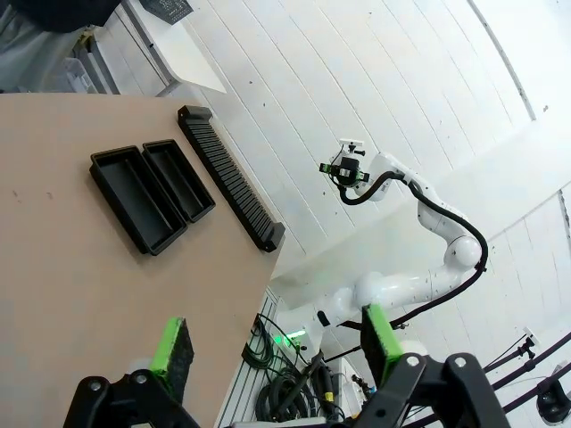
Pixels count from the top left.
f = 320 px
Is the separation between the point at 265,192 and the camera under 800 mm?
Nope.
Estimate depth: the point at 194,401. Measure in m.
Maybe 0.402 m.
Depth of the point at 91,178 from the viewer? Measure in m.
Somewhere near 0.443 m.
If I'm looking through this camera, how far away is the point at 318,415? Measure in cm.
Its depth is about 93.2 cm.
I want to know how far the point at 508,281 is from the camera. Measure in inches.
74.7 in or so.
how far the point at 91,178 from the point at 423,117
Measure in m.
Around 1.861 m, point to point.
